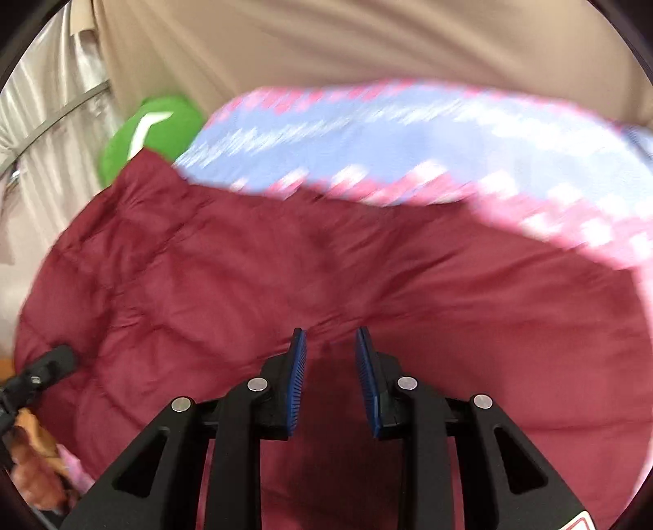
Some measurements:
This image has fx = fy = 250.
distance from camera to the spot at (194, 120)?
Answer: The depth is 56.9 cm.
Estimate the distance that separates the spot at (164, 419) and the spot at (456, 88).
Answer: roughly 57.2 cm
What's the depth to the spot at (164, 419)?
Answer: 5.5 cm.
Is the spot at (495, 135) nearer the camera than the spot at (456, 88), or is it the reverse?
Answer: The spot at (495, 135) is closest.
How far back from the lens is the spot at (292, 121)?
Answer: I'd say 44.8 cm.
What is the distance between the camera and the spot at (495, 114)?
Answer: Its depth is about 28.1 cm.
